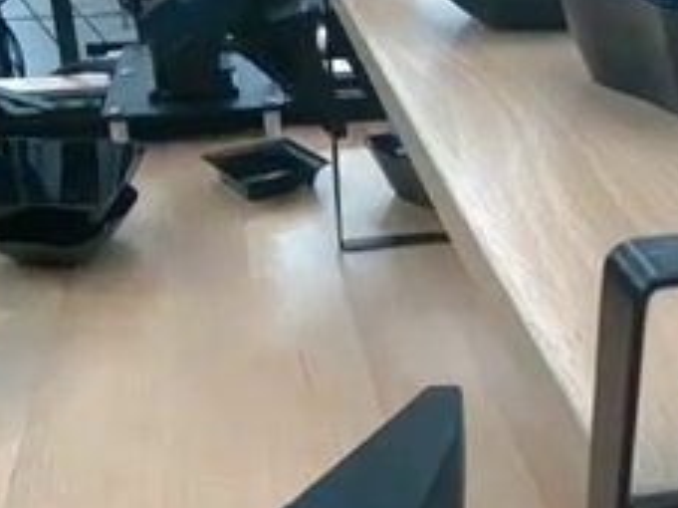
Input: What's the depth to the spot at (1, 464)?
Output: 41.5 centimeters.
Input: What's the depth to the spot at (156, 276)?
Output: 56.8 centimeters.
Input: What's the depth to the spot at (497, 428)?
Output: 39.9 centimeters.
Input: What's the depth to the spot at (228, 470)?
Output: 39.7 centimeters.
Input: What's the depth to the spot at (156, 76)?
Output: 82.3 centimeters.
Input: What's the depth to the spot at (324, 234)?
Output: 60.3 centimeters.
